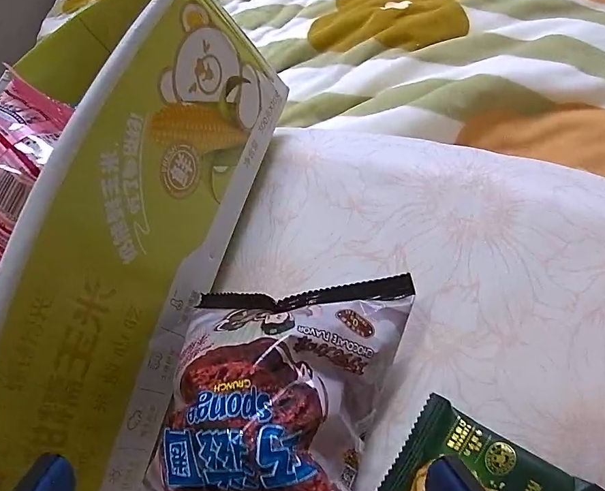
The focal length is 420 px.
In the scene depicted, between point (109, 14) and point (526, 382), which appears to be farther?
point (109, 14)

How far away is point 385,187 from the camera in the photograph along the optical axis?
0.227m

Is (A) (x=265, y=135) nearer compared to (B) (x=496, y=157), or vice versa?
(B) (x=496, y=157)

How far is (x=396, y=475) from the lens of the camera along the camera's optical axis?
6.05 inches

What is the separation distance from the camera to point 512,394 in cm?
15.6

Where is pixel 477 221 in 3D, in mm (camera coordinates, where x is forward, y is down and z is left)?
(199, -15, -88)

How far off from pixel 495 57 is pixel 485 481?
48.9 cm

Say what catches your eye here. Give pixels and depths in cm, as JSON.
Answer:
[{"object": "yellow-green snack box", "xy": [83, 312], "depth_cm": 15.1}]

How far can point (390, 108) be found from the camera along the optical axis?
0.465 metres

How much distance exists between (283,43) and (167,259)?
1.794ft

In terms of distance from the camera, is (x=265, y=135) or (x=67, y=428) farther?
(x=265, y=135)

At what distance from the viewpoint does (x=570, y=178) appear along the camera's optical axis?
0.640 ft

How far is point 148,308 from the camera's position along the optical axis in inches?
7.28

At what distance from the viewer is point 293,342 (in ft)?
0.479

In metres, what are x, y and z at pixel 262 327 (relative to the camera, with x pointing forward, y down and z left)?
(0.155, 0.031, 0.015)

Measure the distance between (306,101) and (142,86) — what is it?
1.333 feet

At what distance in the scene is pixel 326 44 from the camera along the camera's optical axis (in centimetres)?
58.6

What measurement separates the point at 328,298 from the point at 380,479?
0.084 metres
